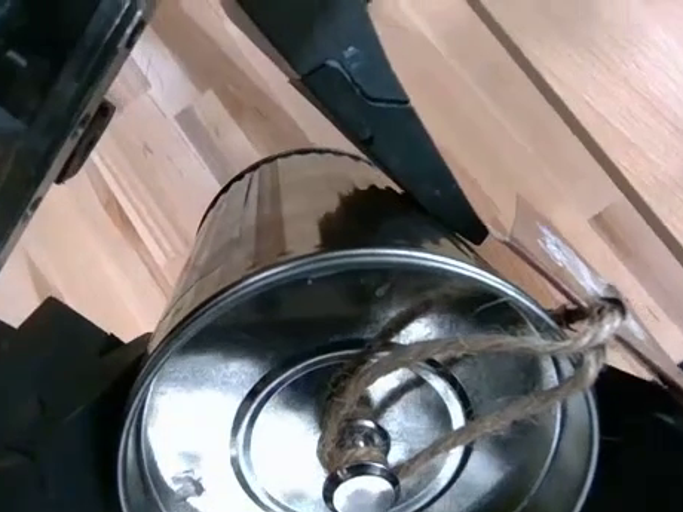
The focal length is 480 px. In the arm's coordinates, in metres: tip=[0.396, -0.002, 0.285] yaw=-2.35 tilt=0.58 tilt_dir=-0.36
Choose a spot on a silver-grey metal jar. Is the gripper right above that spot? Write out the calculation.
Silver-grey metal jar: at (321, 253)
Spot straight below the gripper: (344, 350)
Gap right in the image ≈ 0.004 m
Gap up in the image ≈ 0.013 m
Image right, in the arm's axes = (cos(yaw), sin(yaw)) = (cos(-2.35), sin(-2.35)) = (-0.703, -0.711)
Image up, in the arm's axes = (-sin(yaw), cos(yaw)) = (0.711, -0.703)
Move = gap right · image right + gap up · image up = 0.004 · (-0.703, -0.711) + 0.013 · (0.711, -0.703) = (0.006, -0.012) m
Goal = tip + move = (0.396, -0.002) + (0.006, -0.012) = (0.402, -0.014) m
Distance to move = √(0.006² + (-0.012)²) = 0.013 m
Lined up (within 0.02 m)? 0.013 < 0.02, so yes
